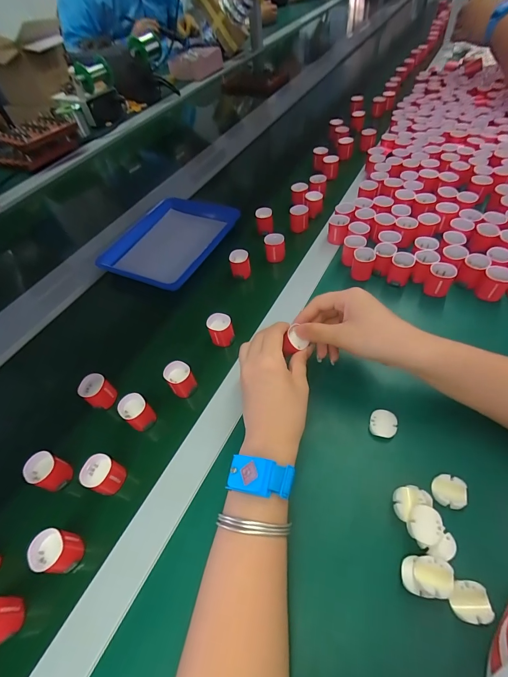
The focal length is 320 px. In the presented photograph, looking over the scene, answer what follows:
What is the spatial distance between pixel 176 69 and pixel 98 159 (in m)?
0.472

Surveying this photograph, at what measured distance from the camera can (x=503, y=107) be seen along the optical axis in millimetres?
669

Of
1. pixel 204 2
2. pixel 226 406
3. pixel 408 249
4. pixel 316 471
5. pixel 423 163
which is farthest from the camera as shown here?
pixel 204 2

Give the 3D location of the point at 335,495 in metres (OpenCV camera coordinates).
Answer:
(0.077, 0.148, 0.302)

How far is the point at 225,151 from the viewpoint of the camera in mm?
1190

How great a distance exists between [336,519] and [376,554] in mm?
39

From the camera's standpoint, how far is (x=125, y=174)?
106.3 cm

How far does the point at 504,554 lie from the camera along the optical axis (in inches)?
10.50

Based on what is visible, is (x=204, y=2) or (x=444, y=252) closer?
(x=444, y=252)

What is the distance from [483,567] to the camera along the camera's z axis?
263 millimetres

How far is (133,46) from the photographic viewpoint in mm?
913

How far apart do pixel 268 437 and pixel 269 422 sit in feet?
0.043

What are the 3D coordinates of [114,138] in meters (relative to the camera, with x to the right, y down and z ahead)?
(-0.417, -0.598, 0.961)

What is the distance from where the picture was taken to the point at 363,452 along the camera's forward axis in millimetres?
319

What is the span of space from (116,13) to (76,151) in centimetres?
82.4

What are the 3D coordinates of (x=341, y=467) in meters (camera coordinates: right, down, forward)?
(0.086, 0.126, 0.314)

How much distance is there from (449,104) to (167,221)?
668 mm

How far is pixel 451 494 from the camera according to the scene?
0.281 m

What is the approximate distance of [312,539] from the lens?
28.3 cm

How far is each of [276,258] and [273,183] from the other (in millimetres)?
1123

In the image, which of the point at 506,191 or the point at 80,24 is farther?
the point at 80,24

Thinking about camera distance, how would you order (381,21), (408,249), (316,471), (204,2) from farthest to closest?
(381,21)
(204,2)
(408,249)
(316,471)

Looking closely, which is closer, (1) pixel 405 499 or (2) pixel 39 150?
(1) pixel 405 499
